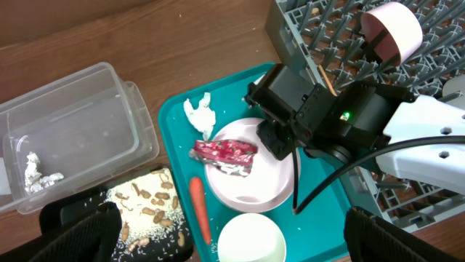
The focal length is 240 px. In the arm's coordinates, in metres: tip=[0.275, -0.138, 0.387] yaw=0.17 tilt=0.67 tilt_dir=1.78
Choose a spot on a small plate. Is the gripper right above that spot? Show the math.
Small plate: at (254, 185)
Spot straight below the gripper: (238, 190)
Error right in the picture ~ 0.033 m
Error up in the picture ~ 0.008 m
Picture right, in the arm's axes = (cos(yaw), sin(yaw)) = (cos(0.17), sin(0.17)) = (0.986, 0.169)
Picture up, in the arm's axes = (-sin(yaw), cos(yaw)) = (-0.169, 0.986)
Move = error right * picture right + error up * picture up = 0.033 * (0.986, 0.169) + 0.008 * (-0.169, 0.986) = (0.031, 0.013) m
Target = tip + move = (0.275, -0.138) + (0.031, 0.013) = (0.306, -0.125) m
Length of the move = sqrt(0.031**2 + 0.013**2) = 0.034 m
Lined up (within 0.02 m)? 0.034 >= 0.02, so no
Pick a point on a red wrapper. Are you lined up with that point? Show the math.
Red wrapper: at (223, 151)
Spot straight below the gripper: (238, 190)
Error right in the picture ~ -0.029 m
Error up in the picture ~ 0.072 m
Picture right, in the arm's axes = (cos(yaw), sin(yaw)) = (cos(0.17), sin(0.17)) = (0.986, 0.169)
Picture up, in the arm's axes = (-sin(yaw), cos(yaw)) = (-0.169, 0.986)
Move = error right * picture right + error up * picture up = -0.029 * (0.986, 0.169) + 0.072 * (-0.169, 0.986) = (-0.041, 0.066) m
Target = tip + move = (0.275, -0.138) + (-0.041, 0.066) = (0.234, -0.072) m
Length of the move = sqrt((-0.041)**2 + 0.066**2) = 0.078 m
Lined up (within 0.02 m)? 0.078 >= 0.02, so no
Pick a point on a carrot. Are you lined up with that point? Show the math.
Carrot: at (199, 207)
Spot straight below the gripper: (238, 190)
Error right in the picture ~ -0.075 m
Error up in the picture ~ -0.034 m
Picture right, in the arm's axes = (cos(yaw), sin(yaw)) = (cos(0.17), sin(0.17)) = (0.986, 0.169)
Picture up, in the arm's axes = (-sin(yaw), cos(yaw)) = (-0.169, 0.986)
Move = error right * picture right + error up * picture up = -0.075 * (0.986, 0.169) + (-0.034) * (-0.169, 0.986) = (-0.068, -0.046) m
Target = tip + move = (0.275, -0.138) + (-0.068, -0.046) = (0.207, -0.184) m
Length of the move = sqrt((-0.068)**2 + (-0.046)**2) = 0.082 m
Lined up (within 0.02 m)? 0.082 >= 0.02, so no
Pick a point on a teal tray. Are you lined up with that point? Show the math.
Teal tray: at (174, 145)
Spot straight below the gripper: (238, 190)
Error right in the picture ~ -0.135 m
Error up in the picture ~ 0.089 m
Picture right, in the arm's axes = (cos(yaw), sin(yaw)) = (cos(0.17), sin(0.17)) = (0.986, 0.169)
Picture up, in the arm's axes = (-sin(yaw), cos(yaw)) = (-0.169, 0.986)
Move = error right * picture right + error up * picture up = -0.135 * (0.986, 0.169) + 0.089 * (-0.169, 0.986) = (-0.148, 0.065) m
Target = tip + move = (0.275, -0.138) + (-0.148, 0.065) = (0.127, -0.073) m
Length of the move = sqrt((-0.148)**2 + 0.065**2) = 0.162 m
Lined up (within 0.02 m)? 0.162 >= 0.02, so no
